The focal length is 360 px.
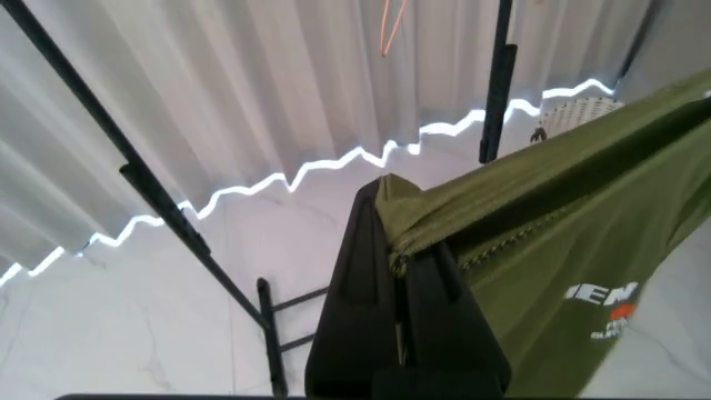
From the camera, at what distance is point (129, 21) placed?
103.8 cm

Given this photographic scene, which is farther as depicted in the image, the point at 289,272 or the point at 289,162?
the point at 289,162

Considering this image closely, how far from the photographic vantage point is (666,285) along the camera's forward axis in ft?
3.50

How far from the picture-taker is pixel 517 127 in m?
1.63

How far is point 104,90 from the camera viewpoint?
1.14 metres

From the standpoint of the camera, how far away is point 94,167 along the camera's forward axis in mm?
1339

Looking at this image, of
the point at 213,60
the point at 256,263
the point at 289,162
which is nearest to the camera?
the point at 213,60

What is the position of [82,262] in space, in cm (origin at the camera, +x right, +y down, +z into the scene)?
(-112.1, 25.4, 147.8)

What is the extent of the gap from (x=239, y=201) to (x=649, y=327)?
149.5 centimetres

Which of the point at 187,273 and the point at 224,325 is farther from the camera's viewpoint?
the point at 187,273

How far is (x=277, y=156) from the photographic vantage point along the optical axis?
59.06 inches

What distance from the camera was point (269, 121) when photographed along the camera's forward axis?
4.558 ft

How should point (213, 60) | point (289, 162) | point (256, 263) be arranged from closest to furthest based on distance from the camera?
point (213, 60) < point (256, 263) < point (289, 162)

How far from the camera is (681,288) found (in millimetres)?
1054

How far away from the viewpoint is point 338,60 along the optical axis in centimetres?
131.1

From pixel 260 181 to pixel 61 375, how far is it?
0.96 m

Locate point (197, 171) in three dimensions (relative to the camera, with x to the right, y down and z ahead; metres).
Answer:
(-0.646, -0.124, 1.488)

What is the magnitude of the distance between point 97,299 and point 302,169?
0.94 metres

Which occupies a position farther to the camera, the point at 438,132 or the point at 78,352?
the point at 438,132

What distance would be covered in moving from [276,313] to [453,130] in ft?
3.66

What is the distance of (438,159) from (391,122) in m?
0.26

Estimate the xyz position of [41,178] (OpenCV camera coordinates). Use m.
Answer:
(-1.119, -0.084, 1.279)

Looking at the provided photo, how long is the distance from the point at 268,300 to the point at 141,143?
28.84 inches
